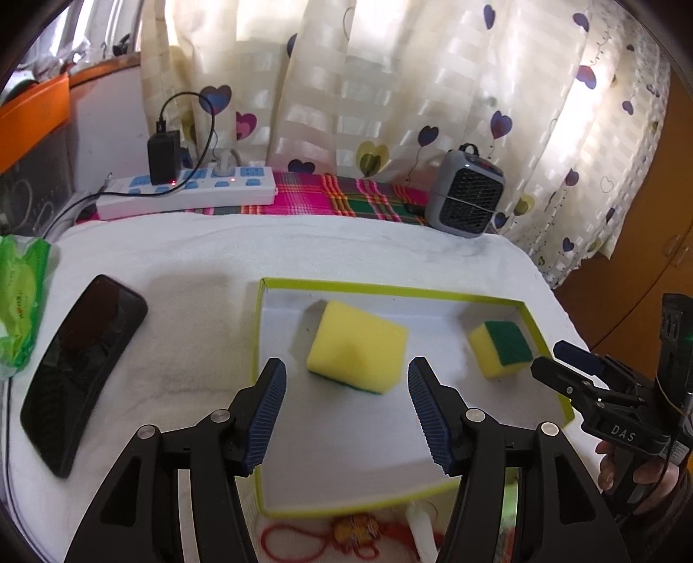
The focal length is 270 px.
The camera sees the spot at (442,195) at a depth of 35.5 cm.
Of the spot at (294,148) and the spot at (338,354), the camera is closer to the spot at (338,354).
The picture puts the spot at (273,280) at a depth of 18.3 cm.
